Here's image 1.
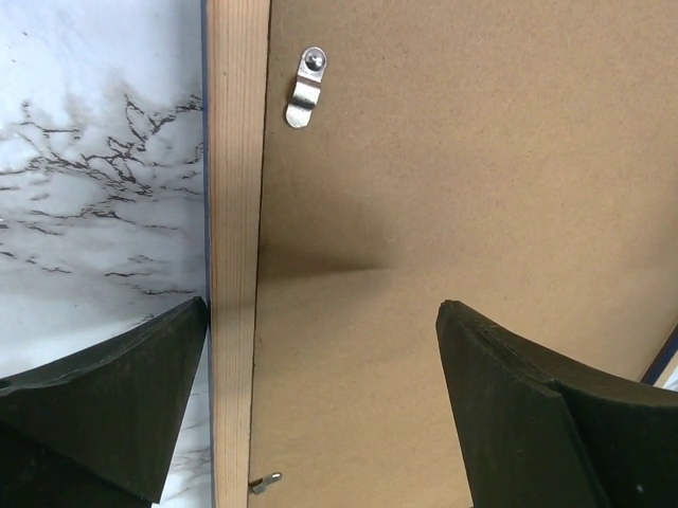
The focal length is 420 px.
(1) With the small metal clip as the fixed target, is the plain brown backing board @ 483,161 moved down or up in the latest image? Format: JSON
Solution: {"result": "up"}
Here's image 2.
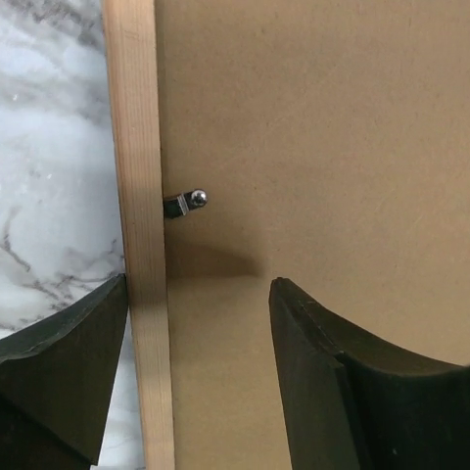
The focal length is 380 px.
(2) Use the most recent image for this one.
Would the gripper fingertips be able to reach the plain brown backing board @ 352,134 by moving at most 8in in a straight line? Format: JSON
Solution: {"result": true}
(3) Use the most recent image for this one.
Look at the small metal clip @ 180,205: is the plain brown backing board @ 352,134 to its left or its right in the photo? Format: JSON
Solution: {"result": "right"}
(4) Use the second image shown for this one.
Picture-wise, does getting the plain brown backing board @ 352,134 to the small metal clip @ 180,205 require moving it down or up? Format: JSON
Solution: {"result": "down"}
